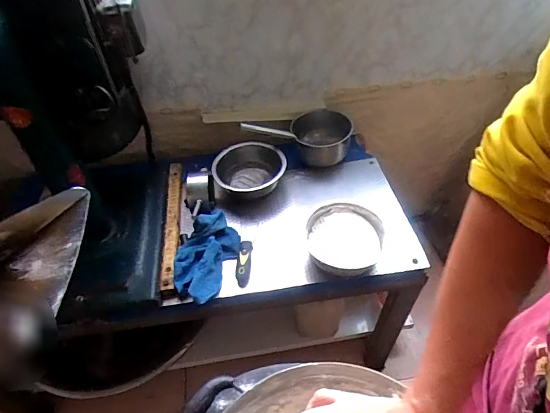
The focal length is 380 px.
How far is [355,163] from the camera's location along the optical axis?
1.03 meters

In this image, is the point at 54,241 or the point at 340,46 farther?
the point at 340,46

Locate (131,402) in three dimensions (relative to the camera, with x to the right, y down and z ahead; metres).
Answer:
(-0.416, 0.569, 1.116)

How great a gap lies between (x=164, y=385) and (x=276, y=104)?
2.890 ft

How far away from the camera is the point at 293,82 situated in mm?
1054

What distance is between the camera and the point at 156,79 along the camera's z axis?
980 mm

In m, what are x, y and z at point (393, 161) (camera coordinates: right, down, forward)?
(0.383, -0.147, 1.246)

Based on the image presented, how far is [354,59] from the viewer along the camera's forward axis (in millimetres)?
1024

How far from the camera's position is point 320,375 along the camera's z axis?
41.9 cm

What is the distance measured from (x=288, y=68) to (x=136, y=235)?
0.58 meters

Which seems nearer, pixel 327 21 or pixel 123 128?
pixel 123 128

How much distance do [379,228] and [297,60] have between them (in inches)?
19.82

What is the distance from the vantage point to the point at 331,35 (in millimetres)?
984

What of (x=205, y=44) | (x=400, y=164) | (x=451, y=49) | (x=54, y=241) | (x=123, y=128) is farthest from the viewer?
(x=400, y=164)

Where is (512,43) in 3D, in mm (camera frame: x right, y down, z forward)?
(661, -453, 1069)

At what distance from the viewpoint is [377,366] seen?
45.52 inches

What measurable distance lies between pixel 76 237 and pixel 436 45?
1013 millimetres

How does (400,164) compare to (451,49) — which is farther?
(400,164)

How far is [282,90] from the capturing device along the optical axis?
3.496ft

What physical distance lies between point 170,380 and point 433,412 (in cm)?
100.1

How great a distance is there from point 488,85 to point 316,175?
0.61 m

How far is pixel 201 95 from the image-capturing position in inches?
40.96

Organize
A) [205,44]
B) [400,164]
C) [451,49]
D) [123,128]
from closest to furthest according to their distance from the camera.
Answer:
[123,128]
[205,44]
[451,49]
[400,164]
